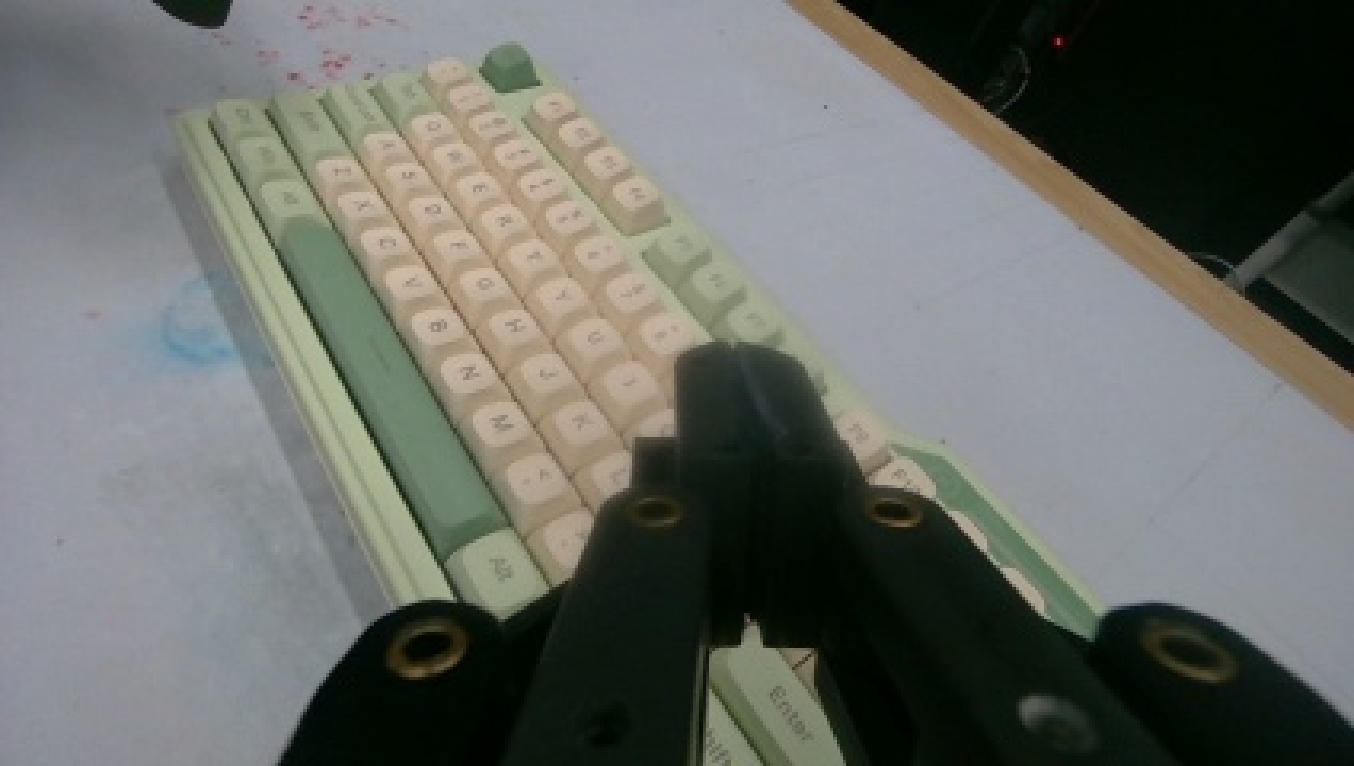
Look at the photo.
How wide is the dark green space bar where the fingers would close on it? -> Around 1.6 cm, I'd say.
